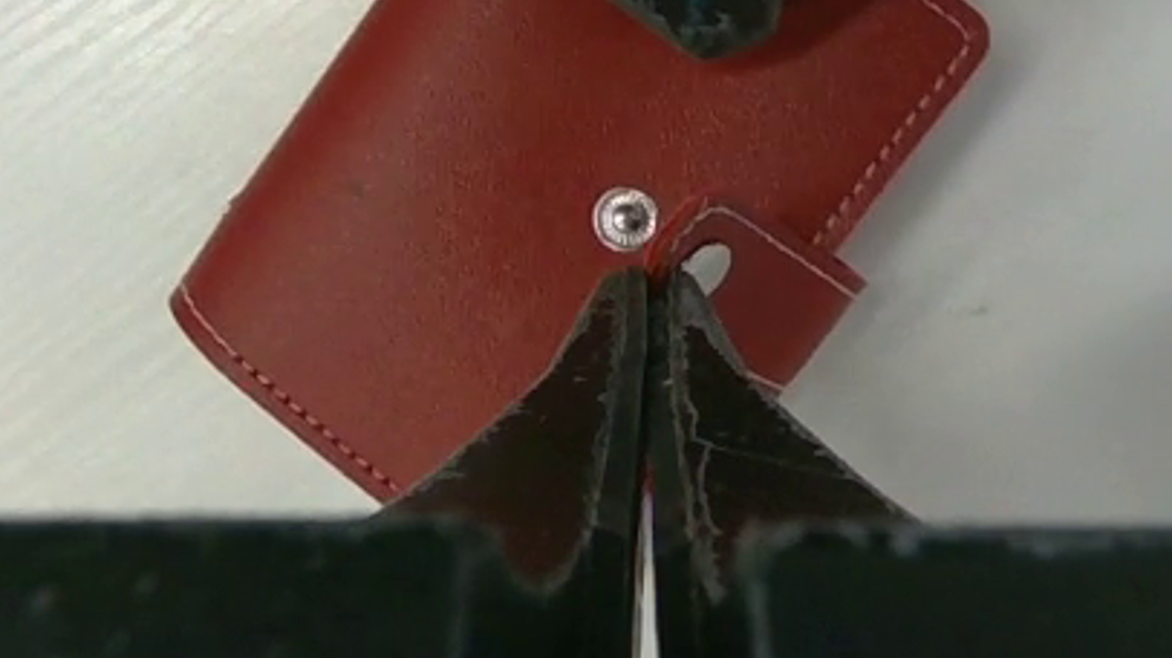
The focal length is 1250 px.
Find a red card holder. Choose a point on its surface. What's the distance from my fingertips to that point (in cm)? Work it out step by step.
Where the fingertips would meet: at (647, 295), depth ≈ 15.0 cm
Red card holder: at (408, 258), depth ≈ 17.1 cm
Ahead = object depth - fingertip depth = 17.1 - 15.0 = 2.1 cm
Right of the fingertips ≈ -3.3 cm
Down from the fingertips ≈ -0.3 cm
Total distance = sqrt(ahead^2 + right^2 + down^2) = sqrt(2.1^2 + (-3.3)^2 + (-0.3)^2) = 3.9 cm
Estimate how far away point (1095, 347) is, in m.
0.189
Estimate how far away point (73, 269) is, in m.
0.201
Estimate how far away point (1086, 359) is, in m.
0.189
